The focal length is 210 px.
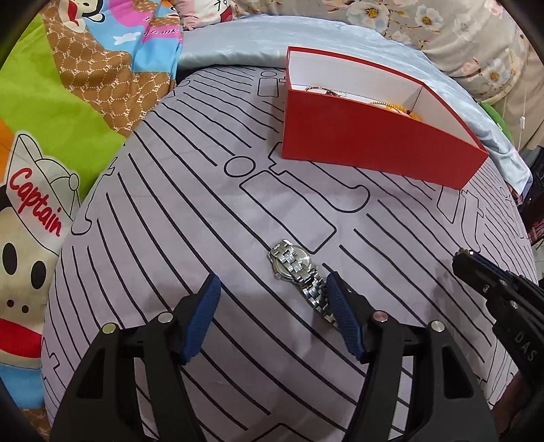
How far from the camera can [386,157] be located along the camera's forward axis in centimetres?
16.0

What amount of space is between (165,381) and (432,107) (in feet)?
1.272

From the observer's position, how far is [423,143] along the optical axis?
0.136 meters

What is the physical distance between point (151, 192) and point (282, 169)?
110 millimetres

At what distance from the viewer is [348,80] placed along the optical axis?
0.247m

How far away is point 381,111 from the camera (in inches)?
4.75

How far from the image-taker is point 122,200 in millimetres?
144

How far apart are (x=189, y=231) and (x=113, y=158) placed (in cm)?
14.6

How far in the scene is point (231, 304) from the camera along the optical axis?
11.5cm

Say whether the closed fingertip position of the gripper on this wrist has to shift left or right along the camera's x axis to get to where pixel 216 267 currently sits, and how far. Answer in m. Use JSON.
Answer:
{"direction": "left", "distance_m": 0.034}

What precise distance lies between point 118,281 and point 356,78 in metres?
0.370

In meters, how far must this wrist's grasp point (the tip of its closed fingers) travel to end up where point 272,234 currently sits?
0.027

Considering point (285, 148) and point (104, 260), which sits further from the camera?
point (285, 148)

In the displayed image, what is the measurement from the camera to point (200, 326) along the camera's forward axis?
81 millimetres

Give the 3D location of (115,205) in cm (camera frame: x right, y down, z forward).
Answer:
(-13.3, -1.3, 14.1)

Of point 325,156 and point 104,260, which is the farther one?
point 325,156

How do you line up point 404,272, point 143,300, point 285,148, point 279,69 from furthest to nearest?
point 279,69
point 285,148
point 404,272
point 143,300

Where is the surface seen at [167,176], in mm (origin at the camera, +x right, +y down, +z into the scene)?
(-88, -37, 159)

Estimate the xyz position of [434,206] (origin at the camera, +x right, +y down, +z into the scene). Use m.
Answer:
(0.160, -0.015, 0.161)

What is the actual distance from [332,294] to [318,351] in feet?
0.118

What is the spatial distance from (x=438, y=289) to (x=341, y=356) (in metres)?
0.098

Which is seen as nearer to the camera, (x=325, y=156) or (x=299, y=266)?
(x=299, y=266)

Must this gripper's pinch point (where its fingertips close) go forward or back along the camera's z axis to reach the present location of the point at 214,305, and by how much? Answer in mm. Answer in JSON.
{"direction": "back", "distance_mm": 27}

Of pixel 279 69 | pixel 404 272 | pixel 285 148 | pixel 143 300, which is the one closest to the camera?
pixel 143 300

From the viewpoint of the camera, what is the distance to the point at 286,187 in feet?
0.525

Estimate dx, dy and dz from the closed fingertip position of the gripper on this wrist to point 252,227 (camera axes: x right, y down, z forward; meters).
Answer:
(-0.013, -0.030, 0.011)

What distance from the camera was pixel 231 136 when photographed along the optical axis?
189 millimetres
